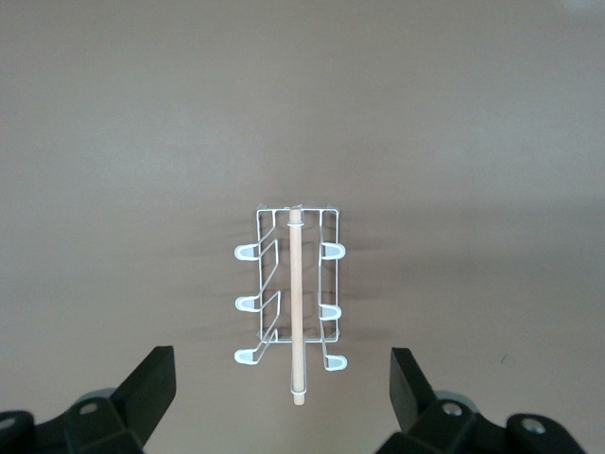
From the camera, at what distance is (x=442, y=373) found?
0.649 metres

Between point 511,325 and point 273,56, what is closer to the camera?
point 273,56

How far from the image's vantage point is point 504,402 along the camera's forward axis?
65.7 cm

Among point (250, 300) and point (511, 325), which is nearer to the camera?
point (250, 300)

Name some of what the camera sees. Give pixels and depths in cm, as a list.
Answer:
- cup holder [296,312]: 44.7 cm

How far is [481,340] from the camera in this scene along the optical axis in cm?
64.1

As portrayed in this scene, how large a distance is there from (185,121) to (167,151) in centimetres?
5.7

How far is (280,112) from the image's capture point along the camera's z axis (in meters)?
0.587

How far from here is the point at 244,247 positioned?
45.7cm

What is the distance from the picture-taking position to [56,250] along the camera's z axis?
24.30 inches

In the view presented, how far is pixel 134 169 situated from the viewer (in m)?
0.599

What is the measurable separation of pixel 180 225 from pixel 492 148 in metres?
0.532

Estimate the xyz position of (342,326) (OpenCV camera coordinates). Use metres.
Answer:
(0.065, 0.166, 0.637)

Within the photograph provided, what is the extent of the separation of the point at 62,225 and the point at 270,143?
1.236 ft

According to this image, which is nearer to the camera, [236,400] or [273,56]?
[273,56]

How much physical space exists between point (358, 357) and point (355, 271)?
0.506ft

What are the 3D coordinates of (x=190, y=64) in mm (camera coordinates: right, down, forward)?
(-182, -263, 577)

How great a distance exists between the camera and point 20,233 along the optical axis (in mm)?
613
